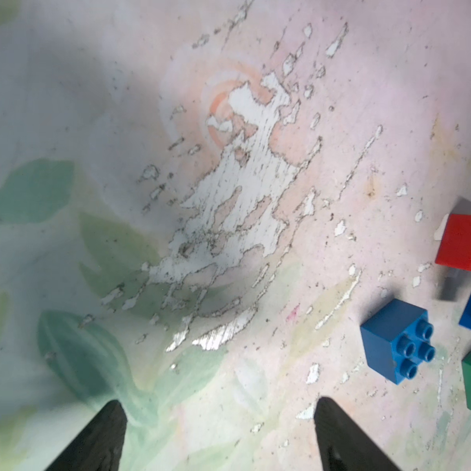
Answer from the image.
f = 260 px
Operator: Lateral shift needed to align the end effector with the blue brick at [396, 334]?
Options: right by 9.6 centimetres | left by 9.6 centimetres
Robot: right by 9.6 centimetres
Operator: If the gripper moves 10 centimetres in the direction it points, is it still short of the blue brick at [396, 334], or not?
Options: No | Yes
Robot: No
